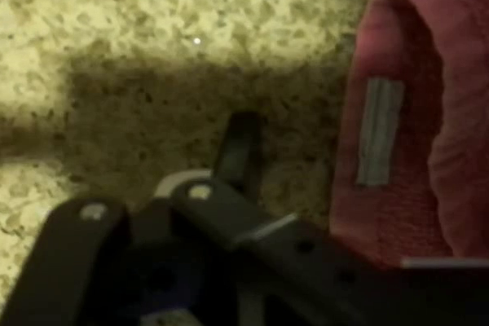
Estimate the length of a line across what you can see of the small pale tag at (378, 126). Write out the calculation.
Physical size ≈ 2.9 cm
Opposite edges: (369, 186), (387, 78)
Size in pixels = √((387 − 369)² + (186 − 78)²) = 109 px
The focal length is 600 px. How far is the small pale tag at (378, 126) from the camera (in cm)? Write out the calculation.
Depth = focal length × physical size / size in pixels = 600 × 2.9 / 109 = 16.0 cm
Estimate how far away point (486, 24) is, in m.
0.130
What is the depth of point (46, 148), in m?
0.148
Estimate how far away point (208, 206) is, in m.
0.110
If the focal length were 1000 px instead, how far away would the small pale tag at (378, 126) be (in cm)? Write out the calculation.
Depth = focal length × physical size / size in pixels = 1000 × 2.9 / 109 = 26.6 cm
